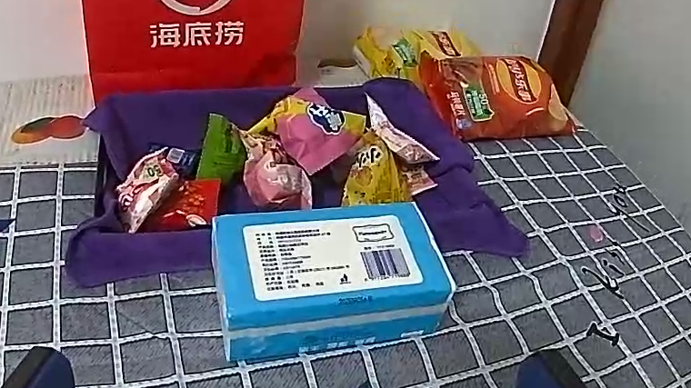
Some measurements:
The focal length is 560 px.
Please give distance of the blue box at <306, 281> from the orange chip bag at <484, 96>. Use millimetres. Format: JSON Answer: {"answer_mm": 353}
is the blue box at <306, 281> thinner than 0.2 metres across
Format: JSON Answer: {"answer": true}
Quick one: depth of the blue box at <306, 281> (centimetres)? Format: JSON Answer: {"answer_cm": 35.7}
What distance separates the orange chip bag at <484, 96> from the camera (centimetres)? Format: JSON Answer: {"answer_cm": 59.2}
